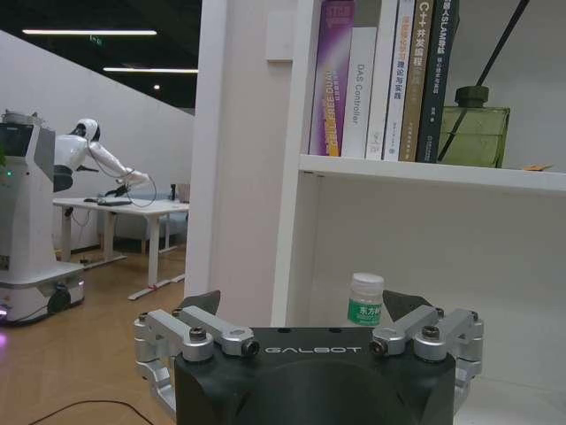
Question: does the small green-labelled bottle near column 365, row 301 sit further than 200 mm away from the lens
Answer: Yes

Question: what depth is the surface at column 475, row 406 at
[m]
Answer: Maybe 0.520 m.

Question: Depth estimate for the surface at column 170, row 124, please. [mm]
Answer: Maybe 5261 mm.

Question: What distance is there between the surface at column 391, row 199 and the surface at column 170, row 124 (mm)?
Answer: I get 5206 mm.

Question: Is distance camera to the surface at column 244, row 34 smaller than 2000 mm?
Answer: Yes

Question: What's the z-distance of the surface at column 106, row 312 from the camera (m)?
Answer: About 2.486 m from the camera.

